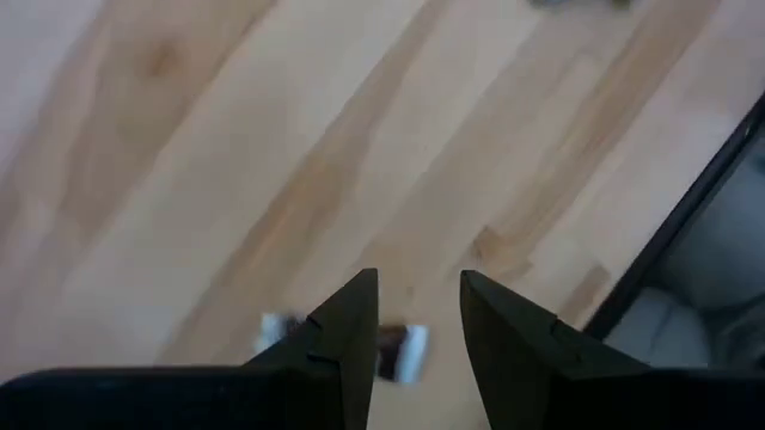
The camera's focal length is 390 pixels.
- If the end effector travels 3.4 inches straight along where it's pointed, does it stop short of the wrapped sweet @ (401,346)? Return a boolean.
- false
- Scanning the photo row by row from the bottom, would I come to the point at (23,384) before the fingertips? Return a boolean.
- true
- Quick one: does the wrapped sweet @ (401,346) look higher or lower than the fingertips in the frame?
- lower
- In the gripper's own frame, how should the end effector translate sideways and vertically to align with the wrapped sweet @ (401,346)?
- 0.1 inches to the left / 2.6 inches down
